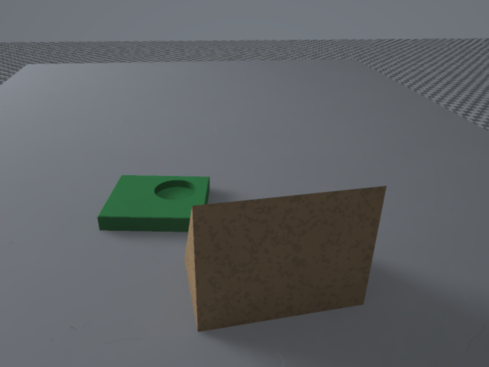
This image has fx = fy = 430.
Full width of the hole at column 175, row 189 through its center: 1 inch
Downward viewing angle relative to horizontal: 28 degrees
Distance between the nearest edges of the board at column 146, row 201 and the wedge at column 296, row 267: 1 inch
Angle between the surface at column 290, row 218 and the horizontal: 90 degrees
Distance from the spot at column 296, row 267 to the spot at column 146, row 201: 5 inches
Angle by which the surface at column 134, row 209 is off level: 0 degrees
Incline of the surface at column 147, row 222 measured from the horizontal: 89 degrees
